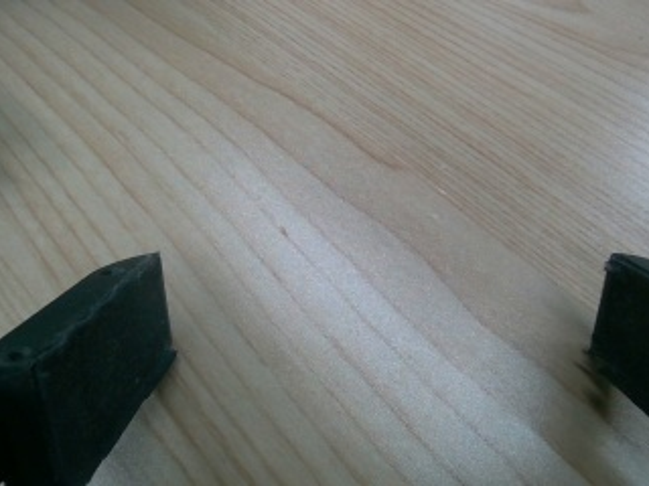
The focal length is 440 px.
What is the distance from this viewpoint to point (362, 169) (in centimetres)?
11.7

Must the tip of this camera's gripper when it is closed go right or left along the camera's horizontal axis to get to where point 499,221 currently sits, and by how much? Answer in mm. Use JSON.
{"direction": "right", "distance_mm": 30}

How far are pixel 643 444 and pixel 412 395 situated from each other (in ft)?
0.152

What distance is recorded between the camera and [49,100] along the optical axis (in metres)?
0.133

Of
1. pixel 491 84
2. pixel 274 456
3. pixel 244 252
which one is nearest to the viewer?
pixel 274 456

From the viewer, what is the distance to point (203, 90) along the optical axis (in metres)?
0.132

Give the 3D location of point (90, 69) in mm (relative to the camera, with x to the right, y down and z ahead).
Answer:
(-72, -53, 138)

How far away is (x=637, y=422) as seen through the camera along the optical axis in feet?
0.282

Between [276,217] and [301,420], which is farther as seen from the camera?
[276,217]

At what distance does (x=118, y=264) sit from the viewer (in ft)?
0.259

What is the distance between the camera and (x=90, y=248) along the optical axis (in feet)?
0.361

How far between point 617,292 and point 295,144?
84mm

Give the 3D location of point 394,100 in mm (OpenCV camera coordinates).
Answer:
(21, -42, 128)

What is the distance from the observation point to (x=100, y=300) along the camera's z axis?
6.7 cm

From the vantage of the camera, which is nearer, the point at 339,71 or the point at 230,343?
the point at 230,343

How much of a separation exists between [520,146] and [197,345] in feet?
0.319

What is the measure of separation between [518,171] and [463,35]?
2.13 inches

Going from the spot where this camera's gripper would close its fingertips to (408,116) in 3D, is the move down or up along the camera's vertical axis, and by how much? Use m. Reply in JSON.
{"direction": "up", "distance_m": 0.043}

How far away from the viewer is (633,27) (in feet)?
0.455

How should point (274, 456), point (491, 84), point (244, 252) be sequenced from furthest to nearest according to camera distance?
1. point (491, 84)
2. point (244, 252)
3. point (274, 456)

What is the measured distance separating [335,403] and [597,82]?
12.1cm

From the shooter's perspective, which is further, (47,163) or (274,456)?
(47,163)

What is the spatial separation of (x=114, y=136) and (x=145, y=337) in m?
0.072

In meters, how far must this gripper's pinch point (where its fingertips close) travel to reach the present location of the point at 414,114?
0.047

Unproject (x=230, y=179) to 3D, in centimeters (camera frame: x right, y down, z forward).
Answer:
(-2.5, -1.7, 11.7)

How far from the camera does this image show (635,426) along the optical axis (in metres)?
0.086

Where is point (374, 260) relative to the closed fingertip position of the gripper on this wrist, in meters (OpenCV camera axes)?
(-0.002, -0.002, -0.007)
